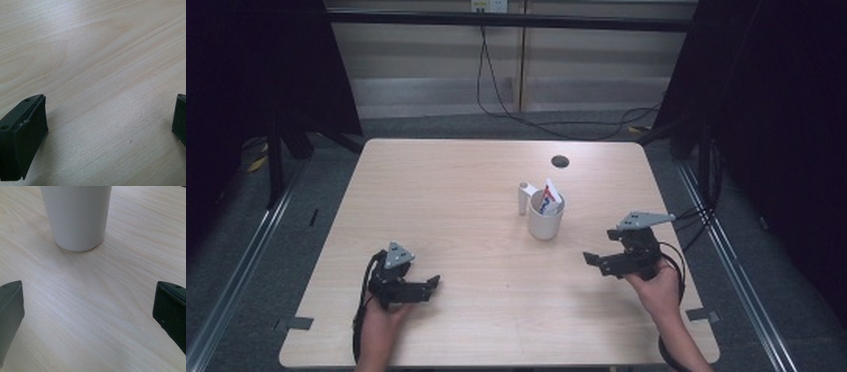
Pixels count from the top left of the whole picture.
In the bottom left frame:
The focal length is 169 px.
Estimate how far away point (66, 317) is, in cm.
17.2
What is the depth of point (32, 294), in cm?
18.8
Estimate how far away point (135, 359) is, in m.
0.147
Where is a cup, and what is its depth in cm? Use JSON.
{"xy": [77, 215], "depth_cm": 16.4}
